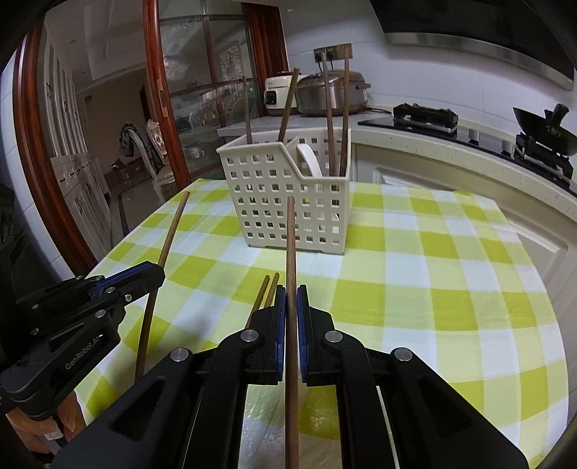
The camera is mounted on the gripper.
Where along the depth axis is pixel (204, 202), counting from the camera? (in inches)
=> Approx. 18.9 inches.
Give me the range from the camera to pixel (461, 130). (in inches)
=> Approx. 21.2 inches.
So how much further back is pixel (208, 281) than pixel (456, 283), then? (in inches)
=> Approx. 2.5 inches.
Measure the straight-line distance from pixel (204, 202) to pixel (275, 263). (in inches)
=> Approx. 11.2 inches.
